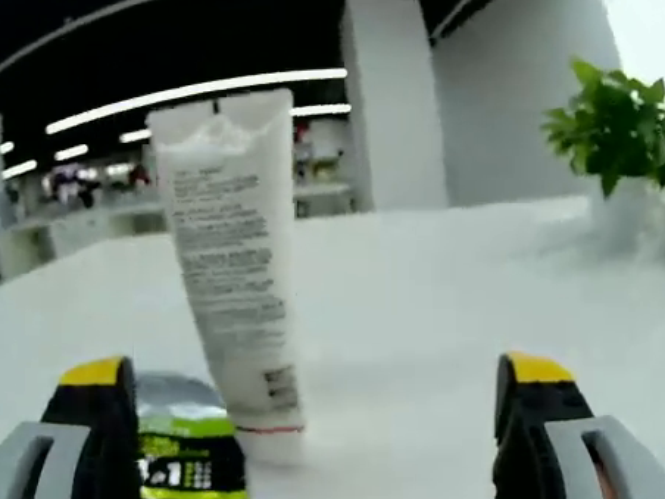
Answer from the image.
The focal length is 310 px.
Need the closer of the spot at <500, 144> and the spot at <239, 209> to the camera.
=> the spot at <239, 209>
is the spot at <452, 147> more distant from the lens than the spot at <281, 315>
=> yes
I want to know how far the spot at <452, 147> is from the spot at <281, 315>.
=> 158.1 inches
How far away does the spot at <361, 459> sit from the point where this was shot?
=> 5.8 inches
